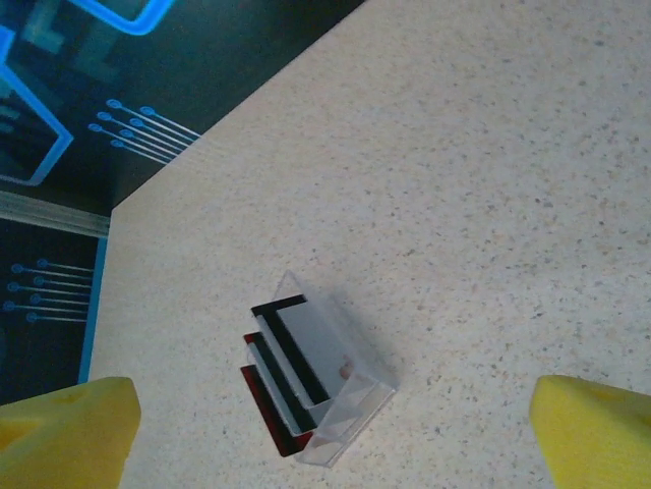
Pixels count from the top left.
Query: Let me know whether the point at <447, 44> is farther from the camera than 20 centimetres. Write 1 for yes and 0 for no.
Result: 1
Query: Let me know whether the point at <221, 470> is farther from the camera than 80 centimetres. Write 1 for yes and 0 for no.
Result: 0
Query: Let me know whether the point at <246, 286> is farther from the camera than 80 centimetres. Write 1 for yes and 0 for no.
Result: 0
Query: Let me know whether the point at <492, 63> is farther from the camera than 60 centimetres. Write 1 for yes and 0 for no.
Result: 0
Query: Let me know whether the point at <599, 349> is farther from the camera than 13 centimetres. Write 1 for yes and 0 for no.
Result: 1
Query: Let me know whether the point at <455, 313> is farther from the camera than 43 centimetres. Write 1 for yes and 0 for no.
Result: 0
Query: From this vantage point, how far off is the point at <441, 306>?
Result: roughly 28.5 centimetres
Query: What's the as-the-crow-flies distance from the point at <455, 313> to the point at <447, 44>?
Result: roughly 22.4 centimetres
